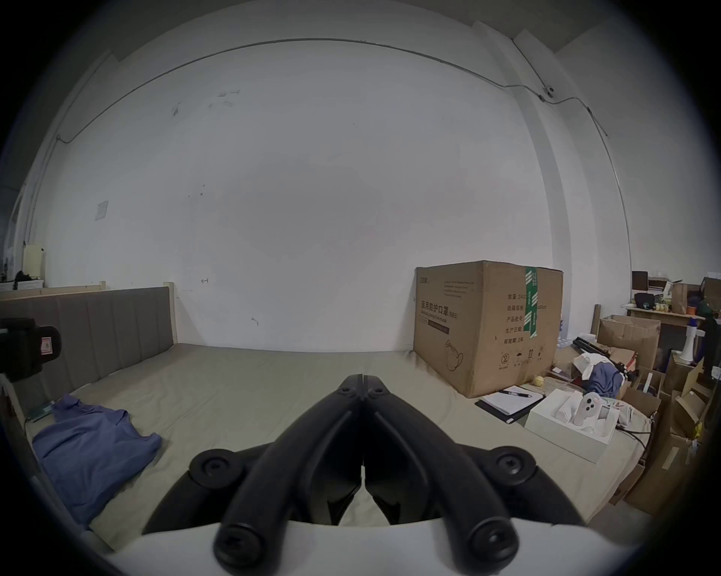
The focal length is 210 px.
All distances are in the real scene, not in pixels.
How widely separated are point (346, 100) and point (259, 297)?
57.40 inches

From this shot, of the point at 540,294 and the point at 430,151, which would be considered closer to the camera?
the point at 540,294

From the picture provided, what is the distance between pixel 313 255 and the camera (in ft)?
3.79

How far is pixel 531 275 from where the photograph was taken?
0.66m

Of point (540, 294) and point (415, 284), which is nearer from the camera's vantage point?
point (540, 294)

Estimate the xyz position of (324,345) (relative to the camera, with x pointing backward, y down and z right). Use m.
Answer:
(-1.180, 0.323, -0.205)

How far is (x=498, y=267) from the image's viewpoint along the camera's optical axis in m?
0.64

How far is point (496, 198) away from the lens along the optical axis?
1273 millimetres

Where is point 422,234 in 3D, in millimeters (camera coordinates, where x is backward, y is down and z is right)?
(-1232, -326, 374)

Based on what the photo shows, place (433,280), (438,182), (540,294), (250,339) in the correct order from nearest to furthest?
1. (540,294)
2. (433,280)
3. (250,339)
4. (438,182)

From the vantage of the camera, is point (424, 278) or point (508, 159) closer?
point (424, 278)

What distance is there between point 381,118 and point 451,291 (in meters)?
1.25

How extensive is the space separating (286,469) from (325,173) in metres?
1.33

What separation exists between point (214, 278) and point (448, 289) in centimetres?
125.6

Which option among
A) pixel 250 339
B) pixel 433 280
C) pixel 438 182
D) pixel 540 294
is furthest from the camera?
pixel 438 182

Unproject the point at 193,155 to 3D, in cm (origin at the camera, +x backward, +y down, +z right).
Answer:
(-99.3, -92.5, -115.5)

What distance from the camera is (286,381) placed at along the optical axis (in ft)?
2.52

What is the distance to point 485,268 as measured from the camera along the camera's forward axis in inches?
25.00

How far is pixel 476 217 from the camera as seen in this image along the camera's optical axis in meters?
1.26

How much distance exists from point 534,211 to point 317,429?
2.04 meters

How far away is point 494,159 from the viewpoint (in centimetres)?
126.2

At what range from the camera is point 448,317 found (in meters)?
0.86

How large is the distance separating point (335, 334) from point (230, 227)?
886mm
